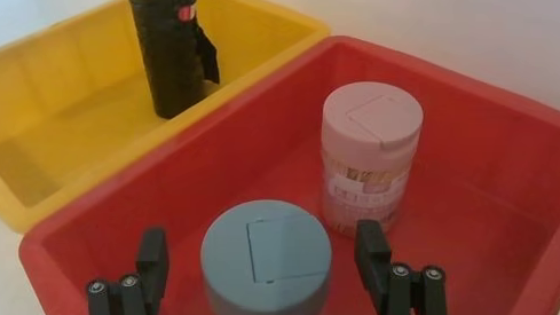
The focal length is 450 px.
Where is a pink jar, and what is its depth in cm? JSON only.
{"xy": [371, 154], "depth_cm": 21.3}
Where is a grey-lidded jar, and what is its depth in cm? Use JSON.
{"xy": [265, 262], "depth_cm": 16.2}
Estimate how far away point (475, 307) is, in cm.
22.9
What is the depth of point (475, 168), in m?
0.272
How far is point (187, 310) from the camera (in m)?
0.236
